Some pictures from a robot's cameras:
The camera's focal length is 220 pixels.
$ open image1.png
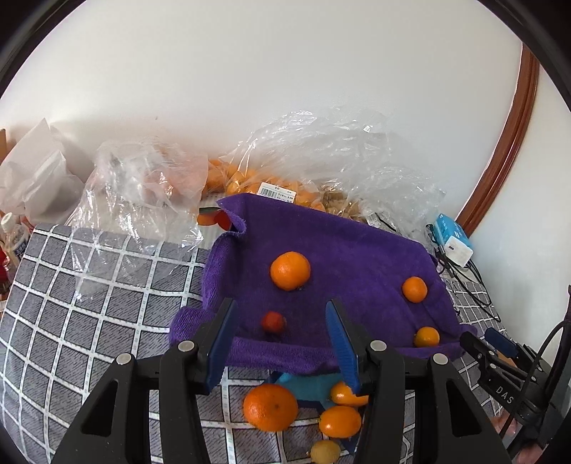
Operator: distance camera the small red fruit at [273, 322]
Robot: 18.2 cm
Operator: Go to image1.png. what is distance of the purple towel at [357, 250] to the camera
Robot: 32.5 cm
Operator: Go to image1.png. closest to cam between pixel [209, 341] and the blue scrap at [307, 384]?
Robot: pixel [209, 341]
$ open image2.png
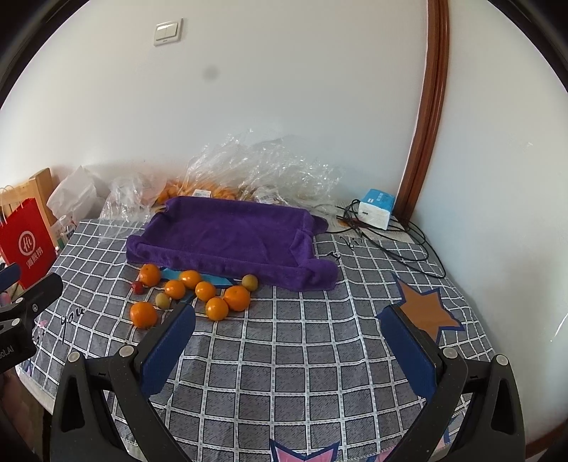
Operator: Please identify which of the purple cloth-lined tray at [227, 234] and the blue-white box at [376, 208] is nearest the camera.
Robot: the purple cloth-lined tray
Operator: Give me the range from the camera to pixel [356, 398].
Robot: 21.1 cm
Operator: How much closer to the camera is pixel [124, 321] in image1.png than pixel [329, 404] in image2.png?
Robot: 5.4 cm
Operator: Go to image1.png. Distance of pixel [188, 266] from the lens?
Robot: 21.9 cm
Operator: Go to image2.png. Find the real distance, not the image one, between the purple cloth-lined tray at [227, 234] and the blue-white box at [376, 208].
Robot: 37.5 cm
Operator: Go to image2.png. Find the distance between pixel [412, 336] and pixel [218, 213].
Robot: 49.5 cm
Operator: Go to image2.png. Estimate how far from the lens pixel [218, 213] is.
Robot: 50.6 cm
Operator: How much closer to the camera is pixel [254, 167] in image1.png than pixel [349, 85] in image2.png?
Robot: 15.2 cm
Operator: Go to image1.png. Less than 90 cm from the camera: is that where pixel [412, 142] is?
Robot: yes
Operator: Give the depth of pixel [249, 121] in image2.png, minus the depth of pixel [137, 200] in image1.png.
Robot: 32.1 cm
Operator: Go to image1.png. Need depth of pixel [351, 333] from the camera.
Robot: 8.4 cm
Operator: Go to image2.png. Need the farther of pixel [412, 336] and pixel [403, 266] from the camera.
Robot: pixel [403, 266]
